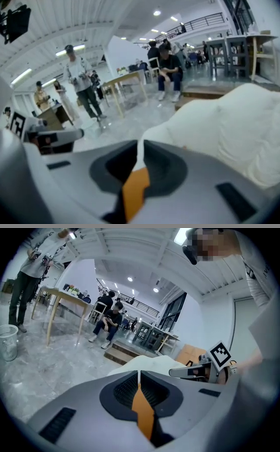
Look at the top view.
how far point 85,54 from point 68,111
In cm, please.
312.6 cm.
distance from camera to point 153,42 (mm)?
1580 mm.
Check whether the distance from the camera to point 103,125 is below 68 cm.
No.
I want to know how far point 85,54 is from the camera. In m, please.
2.786 m.
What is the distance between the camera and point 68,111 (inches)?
79.5 in.
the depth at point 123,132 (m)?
1.049 m.
